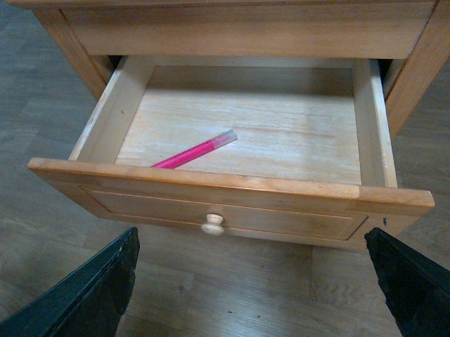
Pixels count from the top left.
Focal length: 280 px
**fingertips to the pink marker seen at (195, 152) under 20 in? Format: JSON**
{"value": true}

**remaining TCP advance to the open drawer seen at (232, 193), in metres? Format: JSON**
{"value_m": 0.127}

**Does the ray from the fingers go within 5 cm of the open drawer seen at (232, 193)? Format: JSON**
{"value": false}

